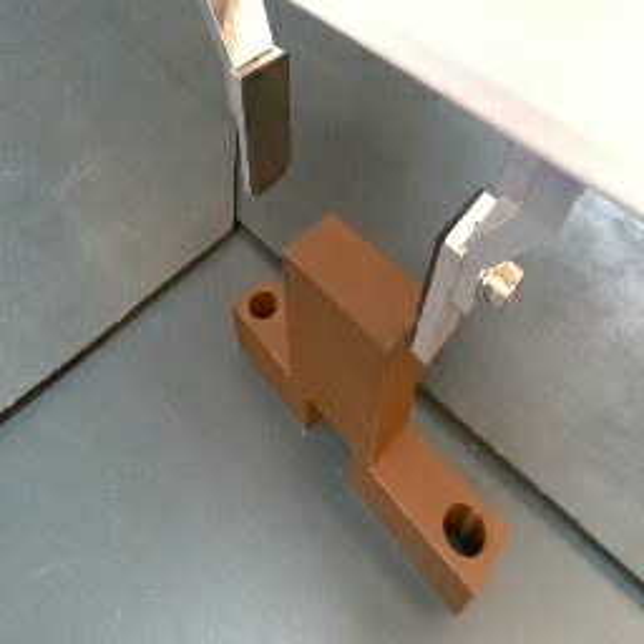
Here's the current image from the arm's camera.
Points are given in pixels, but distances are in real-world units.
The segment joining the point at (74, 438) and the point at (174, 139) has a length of 7.0 inches.
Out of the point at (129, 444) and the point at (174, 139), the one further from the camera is the point at (174, 139).
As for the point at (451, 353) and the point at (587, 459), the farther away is the point at (451, 353).
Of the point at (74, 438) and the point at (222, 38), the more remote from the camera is the point at (74, 438).
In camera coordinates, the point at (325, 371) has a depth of 7.4 inches.
